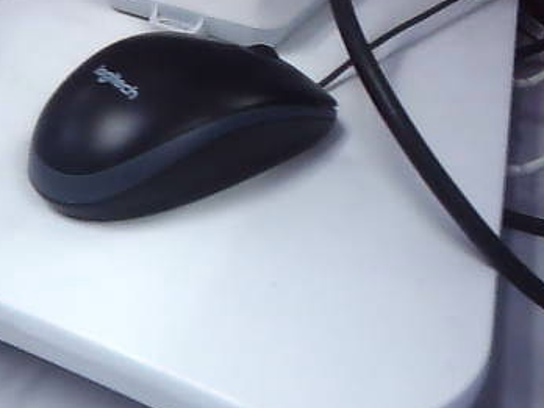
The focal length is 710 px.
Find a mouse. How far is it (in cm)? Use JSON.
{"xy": [177, 119], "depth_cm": 20.7}
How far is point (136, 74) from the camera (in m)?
0.21
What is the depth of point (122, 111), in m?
0.21
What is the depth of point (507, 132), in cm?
26.5
